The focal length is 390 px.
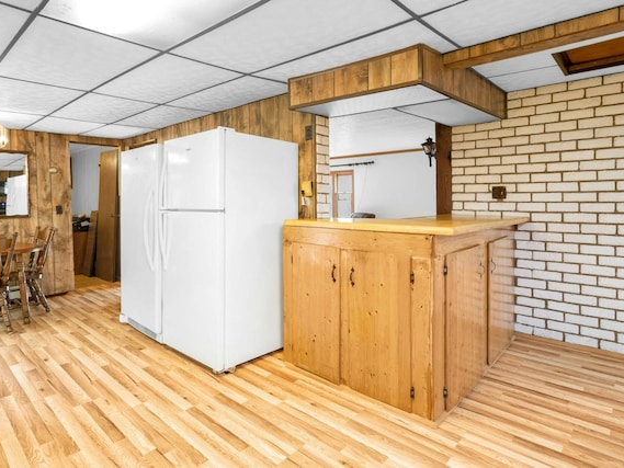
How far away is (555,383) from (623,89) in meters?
2.23

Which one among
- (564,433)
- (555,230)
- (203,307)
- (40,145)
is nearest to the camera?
(564,433)

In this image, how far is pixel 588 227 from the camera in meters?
3.20

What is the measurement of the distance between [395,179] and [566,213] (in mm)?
5738

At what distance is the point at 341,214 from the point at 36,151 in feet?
22.7

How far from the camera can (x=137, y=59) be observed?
2622 millimetres

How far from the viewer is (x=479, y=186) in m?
3.75

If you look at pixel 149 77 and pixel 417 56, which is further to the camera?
pixel 149 77

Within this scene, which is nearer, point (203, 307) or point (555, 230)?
point (203, 307)

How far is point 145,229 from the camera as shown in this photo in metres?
3.37

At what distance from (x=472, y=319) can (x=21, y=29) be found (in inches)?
124

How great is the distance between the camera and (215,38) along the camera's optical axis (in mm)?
2304

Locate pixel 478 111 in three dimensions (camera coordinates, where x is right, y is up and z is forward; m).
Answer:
(1.33, 0.98, 3.17)

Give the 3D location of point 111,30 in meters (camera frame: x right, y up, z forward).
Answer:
(-1.13, 1.14, 2.15)

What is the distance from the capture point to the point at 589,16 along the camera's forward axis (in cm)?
209

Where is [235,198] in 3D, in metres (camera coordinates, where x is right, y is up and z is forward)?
(-0.56, 0.25, 2.80)

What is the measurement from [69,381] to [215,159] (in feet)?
6.01

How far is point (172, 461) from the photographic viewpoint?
183 cm

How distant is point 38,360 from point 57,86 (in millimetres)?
2221

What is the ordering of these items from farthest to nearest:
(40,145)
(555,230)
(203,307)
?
(40,145), (555,230), (203,307)

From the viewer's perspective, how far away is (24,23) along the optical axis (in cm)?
203

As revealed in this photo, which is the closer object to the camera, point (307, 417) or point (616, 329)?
point (307, 417)

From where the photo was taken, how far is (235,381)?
2.67 m
